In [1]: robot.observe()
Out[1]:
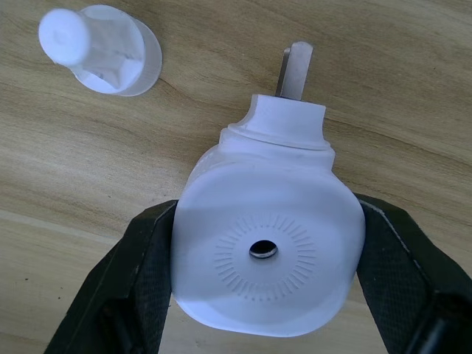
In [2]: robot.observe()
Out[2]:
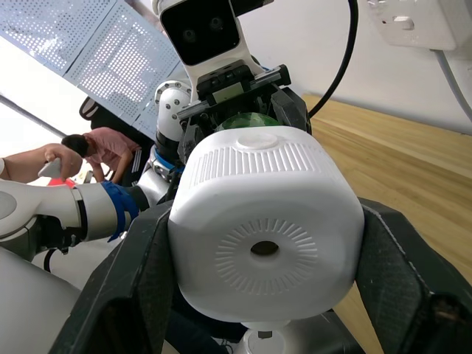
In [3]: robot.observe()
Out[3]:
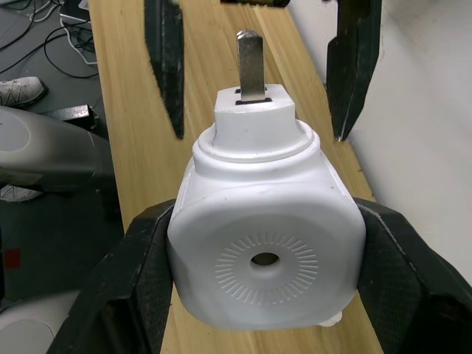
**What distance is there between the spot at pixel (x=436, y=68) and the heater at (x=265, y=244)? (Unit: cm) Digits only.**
20.7

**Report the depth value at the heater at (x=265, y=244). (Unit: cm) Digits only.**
7.7

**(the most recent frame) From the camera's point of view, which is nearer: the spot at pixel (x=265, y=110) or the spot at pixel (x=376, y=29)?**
spot at pixel (x=265, y=110)

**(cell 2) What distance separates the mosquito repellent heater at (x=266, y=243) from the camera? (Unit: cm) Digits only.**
8.7

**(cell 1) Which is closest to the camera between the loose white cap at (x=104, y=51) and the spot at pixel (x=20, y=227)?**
loose white cap at (x=104, y=51)

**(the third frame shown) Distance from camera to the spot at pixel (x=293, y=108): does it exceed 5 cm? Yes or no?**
Yes

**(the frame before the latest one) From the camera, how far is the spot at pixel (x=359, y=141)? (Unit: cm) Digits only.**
49.3

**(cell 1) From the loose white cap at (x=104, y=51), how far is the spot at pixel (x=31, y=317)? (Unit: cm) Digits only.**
14.3

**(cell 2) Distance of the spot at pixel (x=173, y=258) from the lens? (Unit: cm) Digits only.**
8.4

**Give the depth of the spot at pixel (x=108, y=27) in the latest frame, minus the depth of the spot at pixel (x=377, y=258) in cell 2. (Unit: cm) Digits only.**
28.5

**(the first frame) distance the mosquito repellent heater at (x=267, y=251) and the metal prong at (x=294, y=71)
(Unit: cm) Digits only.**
5.4

